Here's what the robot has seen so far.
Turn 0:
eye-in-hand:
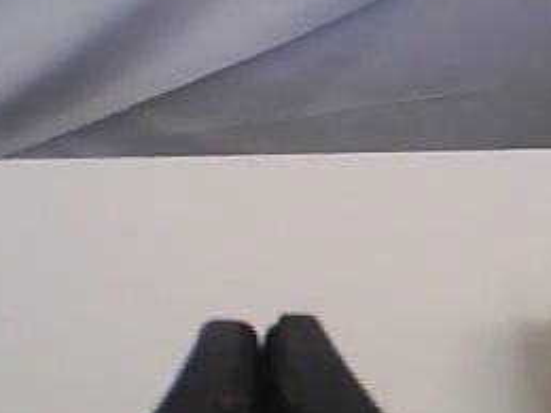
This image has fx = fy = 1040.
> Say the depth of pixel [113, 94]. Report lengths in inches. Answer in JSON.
{"result_in": 47.0}
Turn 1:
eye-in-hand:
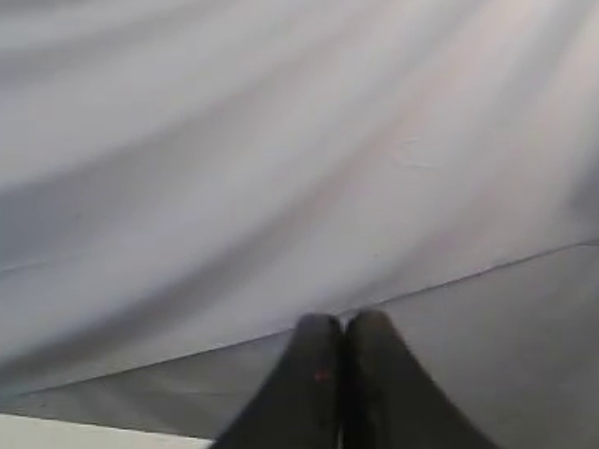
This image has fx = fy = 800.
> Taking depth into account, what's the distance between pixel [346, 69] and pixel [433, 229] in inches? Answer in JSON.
{"result_in": 11.5}
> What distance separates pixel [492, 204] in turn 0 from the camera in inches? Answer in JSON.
{"result_in": 25.6}
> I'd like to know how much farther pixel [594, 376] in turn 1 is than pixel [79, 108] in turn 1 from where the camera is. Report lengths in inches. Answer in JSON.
{"result_in": 9.8}
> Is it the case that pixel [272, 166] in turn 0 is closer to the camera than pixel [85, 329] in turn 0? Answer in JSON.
{"result": false}
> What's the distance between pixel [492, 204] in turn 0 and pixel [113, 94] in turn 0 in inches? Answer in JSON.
{"result_in": 25.3}
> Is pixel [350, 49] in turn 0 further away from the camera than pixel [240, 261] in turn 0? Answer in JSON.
{"result": true}
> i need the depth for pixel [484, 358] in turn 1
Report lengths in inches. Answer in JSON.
{"result_in": 52.2}
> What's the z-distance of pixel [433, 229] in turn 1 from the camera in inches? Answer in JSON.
{"result_in": 49.4}
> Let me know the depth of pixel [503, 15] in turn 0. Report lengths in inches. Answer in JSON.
{"result_in": 48.7}
